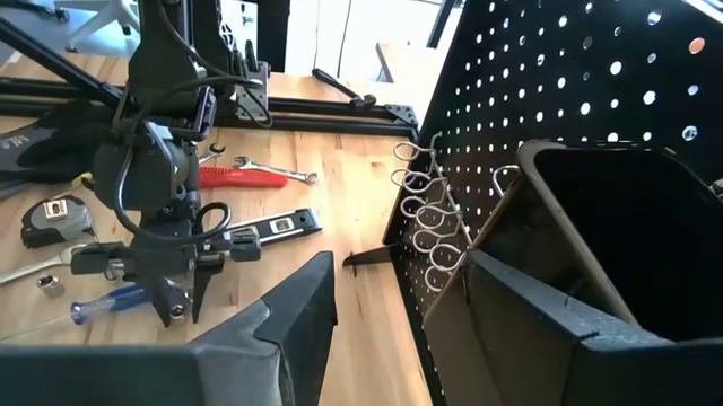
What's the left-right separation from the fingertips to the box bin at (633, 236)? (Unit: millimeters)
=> right 113mm
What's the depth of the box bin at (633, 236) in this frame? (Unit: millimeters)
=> 169mm
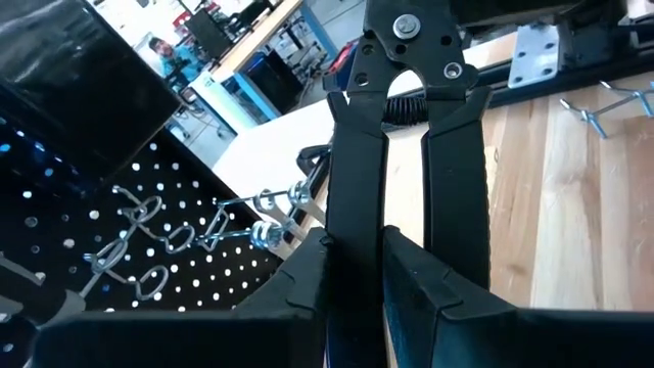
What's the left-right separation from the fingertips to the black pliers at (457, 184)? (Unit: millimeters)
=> right 26mm
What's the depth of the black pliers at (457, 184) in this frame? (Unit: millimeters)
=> 93mm
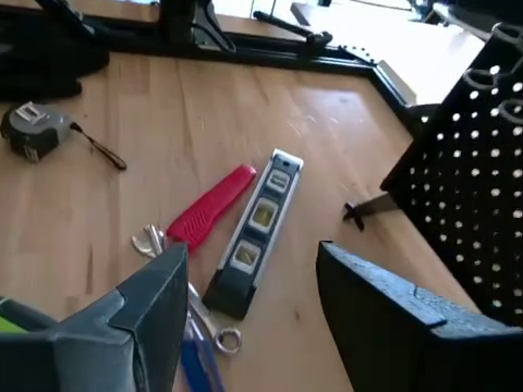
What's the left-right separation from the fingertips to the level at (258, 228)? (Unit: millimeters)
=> right 26mm
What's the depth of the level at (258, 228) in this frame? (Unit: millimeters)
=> 359mm
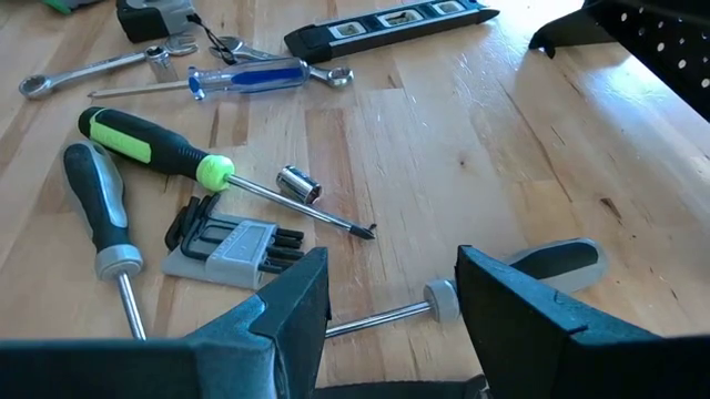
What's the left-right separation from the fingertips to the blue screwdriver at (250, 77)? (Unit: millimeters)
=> left 101mm
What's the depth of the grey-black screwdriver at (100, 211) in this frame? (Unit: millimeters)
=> 201mm
